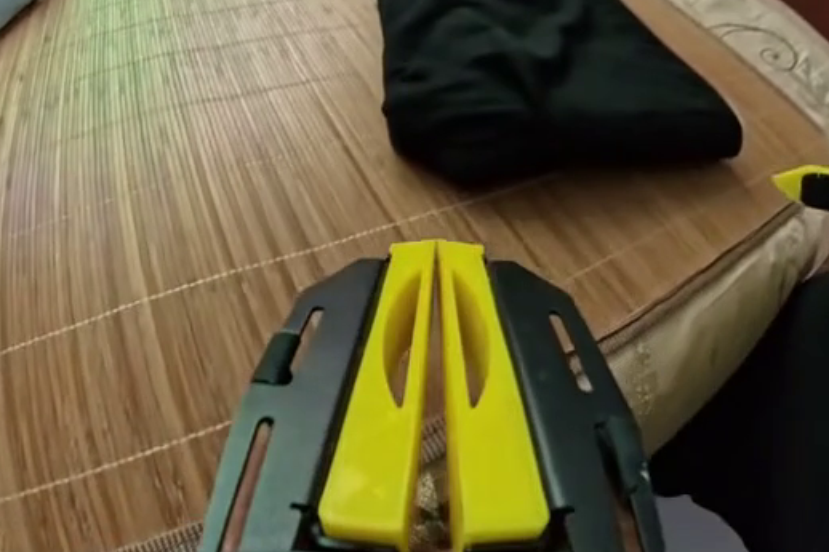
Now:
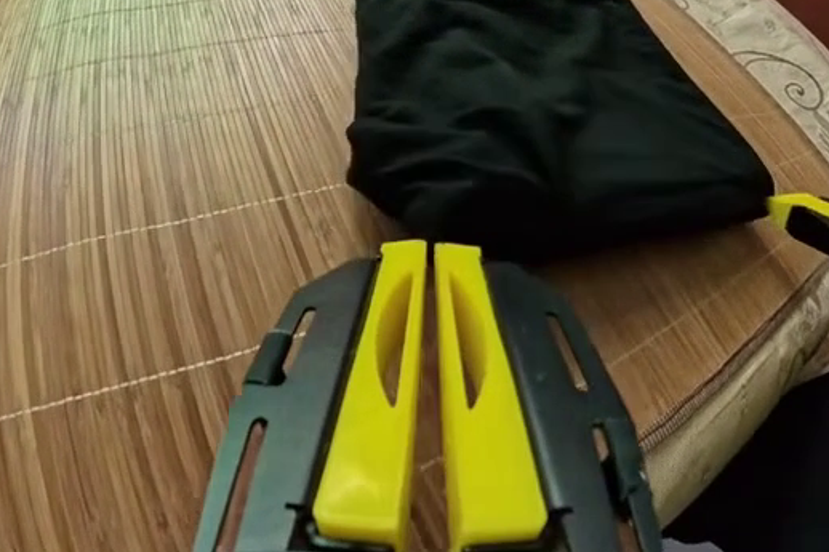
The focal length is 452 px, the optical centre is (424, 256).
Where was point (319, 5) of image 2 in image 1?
[347, 6]
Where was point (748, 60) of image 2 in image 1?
[723, 32]
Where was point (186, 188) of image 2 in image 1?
[265, 140]
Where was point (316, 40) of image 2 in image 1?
[350, 32]
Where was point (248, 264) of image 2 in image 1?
[325, 187]
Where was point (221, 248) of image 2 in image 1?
[301, 178]
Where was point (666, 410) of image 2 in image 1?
[668, 288]
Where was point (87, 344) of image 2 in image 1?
[197, 249]
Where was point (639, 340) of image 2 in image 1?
[638, 236]
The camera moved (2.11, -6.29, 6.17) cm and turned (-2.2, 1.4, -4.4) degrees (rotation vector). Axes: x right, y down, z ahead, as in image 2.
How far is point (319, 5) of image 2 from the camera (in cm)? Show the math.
In image 1: (347, 6)
Lens distortion: too large to triangulate
Depth ≈ 34.5 cm
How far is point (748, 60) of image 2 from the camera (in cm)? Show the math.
In image 1: (723, 32)
Lens distortion: too large to triangulate
Depth ≈ 57.9 cm
